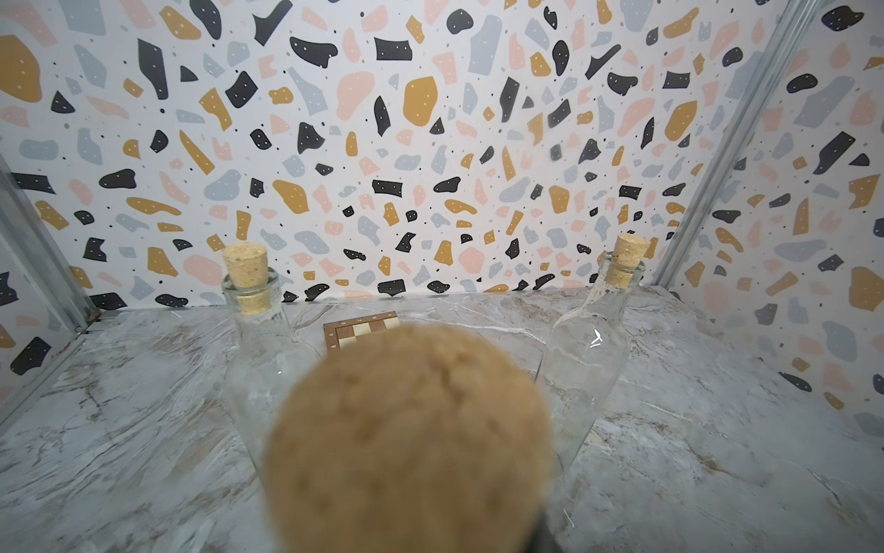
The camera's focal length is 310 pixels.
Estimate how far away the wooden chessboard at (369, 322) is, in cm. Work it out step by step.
Real span: about 11.8 cm
Endpoints: (325, 339), (395, 313)
Span in pixels = sqrt((395 - 325)^2 + (339 - 313)^2) = 75 px
Depth = focal length * real span / span in pixels = 310 * 11.8 / 75 = 48.8 cm
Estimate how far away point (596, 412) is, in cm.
30.2
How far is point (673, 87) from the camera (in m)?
0.556
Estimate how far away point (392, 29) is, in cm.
43.4
